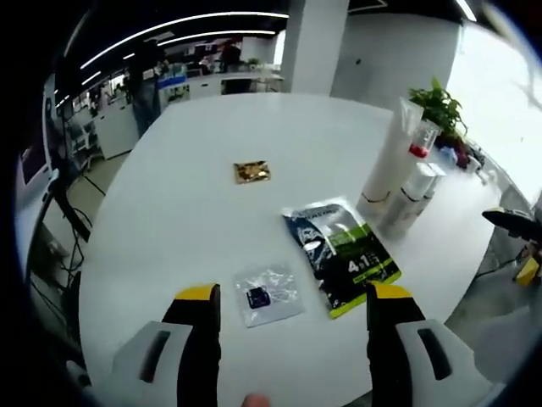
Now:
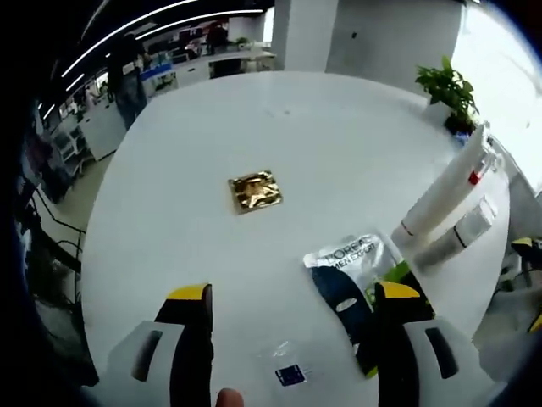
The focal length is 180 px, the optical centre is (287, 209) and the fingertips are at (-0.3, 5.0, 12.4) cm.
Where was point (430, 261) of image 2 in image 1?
[389, 222]
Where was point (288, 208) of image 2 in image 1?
[275, 182]
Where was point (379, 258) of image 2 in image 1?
[343, 218]
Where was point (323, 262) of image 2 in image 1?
[296, 215]
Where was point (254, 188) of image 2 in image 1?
[252, 170]
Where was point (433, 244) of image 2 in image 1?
[388, 207]
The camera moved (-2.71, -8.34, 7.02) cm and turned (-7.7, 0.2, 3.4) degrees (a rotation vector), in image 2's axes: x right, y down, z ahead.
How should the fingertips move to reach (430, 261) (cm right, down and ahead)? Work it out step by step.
In image 1: (389, 222)
Lens distortion: too large to triangulate
Depth ≈ 15.8 cm
Right of the camera ≈ 17.2 cm
Down from the camera ≈ 6.3 cm
Offset = (right, down, depth) - fingertips = (17.2, 6.3, 15.8) - (-0.3, 5.0, 12.4) = (17.5, 1.3, 3.4) cm
Would the fingertips close on that exact spot? no
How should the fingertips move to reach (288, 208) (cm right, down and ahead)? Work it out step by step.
In image 1: (275, 182)
Lens distortion: small
Without the rotation = (275, 182) rotated by (7.7, -0.2, -3.4) degrees = (272, 157)
Disparity in y = 157 - 208 = -51 px
Pixels from centre = 157 - 209 = -52 px
Depth = (focal length · move down - pixels from centre · move ahead) / disparity = (180 · (-8.34) - (-52) · 7.02) / (-51) = (-1501.2 - (-365.04)) / (-51) = -1136.16 / (-51) = 22.3 cm
Right of the camera = (x - centre x) · depth / focal length = (288 - 287) · 22.3 / 180 = 0.1 cm
Down from the camera = (y - centre y) · depth / focal length = (208 - 209) · 22.3 / 180 = -0.1 cm
Offset = (right, down, depth) - fingertips = (0.1, -0.1, 22.3) - (-0.3, 5.0, 12.4) = (0.4, -5.1, 9.9) cm
Would the fingertips close on that exact spot? no
